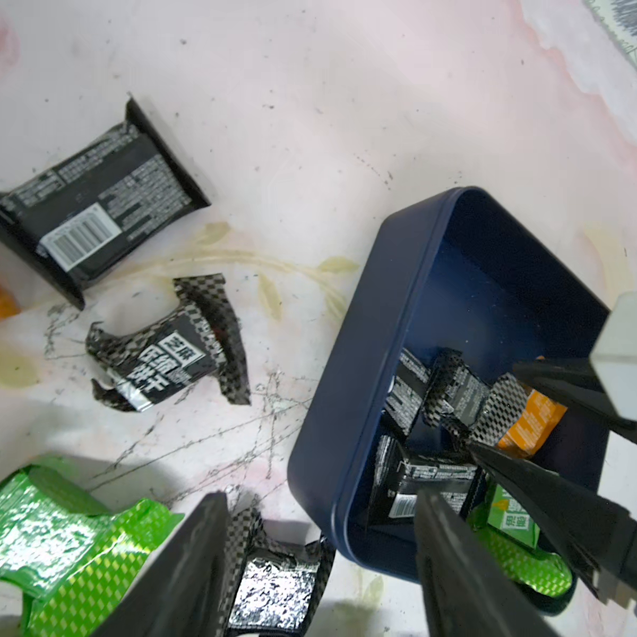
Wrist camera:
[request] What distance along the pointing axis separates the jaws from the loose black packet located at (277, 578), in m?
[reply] 0.040 m
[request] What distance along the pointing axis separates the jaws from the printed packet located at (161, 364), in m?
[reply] 0.065 m
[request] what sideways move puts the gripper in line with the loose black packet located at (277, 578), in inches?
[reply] 0.9 in to the left
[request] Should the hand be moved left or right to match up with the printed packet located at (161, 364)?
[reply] left
